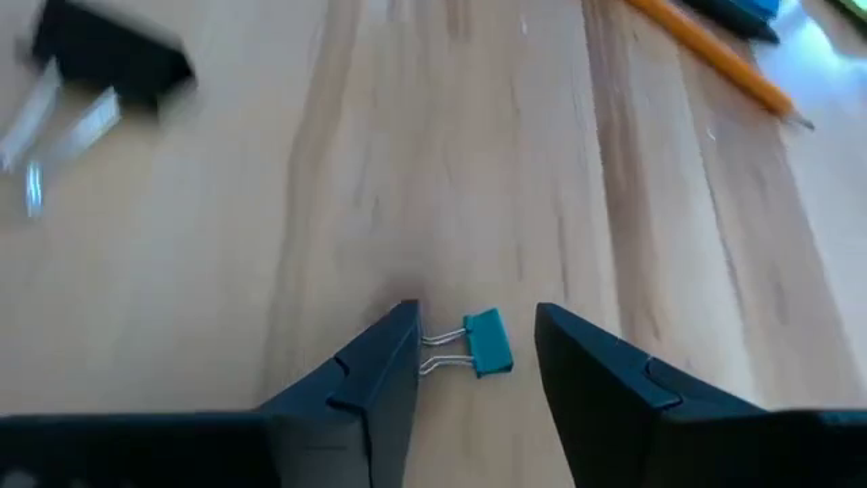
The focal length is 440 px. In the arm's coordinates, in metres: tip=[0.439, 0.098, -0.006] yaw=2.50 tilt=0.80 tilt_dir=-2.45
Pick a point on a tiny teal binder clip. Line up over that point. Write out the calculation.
Tiny teal binder clip: pixel (484, 343)
Where the gripper would land: (482, 320)
Offset right in the image ≈ 0.000 m
Offset up in the image ≈ -0.006 m
Image right, in the arm's axes = (cos(yaw), sin(yaw)) = (cos(2.50), sin(2.50)) = (-0.801, 0.598)
Image up, in the arm's axes = (-sin(yaw), cos(yaw)) = (-0.598, -0.801)
Move = offset right × image right + offset up × image up = 0.000 × (-0.801, 0.598) + (-0.006) × (-0.598, -0.801) = (0.004, 0.005) m
Target = tip + move = (0.439, 0.098) + (0.004, 0.005) = (0.443, 0.103) m
Length of the move = √(0.004² + 0.005²) = 0.006 m
Lined up already (within 0.02 m)? 0.006 < 0.02, so yes
